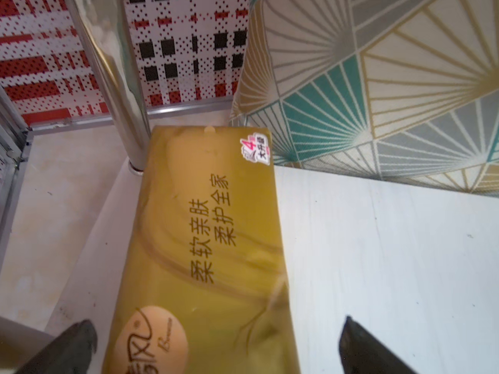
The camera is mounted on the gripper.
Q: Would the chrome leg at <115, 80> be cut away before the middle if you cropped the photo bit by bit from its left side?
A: yes
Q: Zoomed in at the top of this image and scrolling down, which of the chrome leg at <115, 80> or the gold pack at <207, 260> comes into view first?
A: the chrome leg
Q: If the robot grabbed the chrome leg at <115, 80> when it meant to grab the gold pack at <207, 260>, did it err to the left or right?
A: left
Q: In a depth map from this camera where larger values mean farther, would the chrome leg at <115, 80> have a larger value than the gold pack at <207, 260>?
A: yes
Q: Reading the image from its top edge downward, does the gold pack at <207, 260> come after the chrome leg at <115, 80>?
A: yes
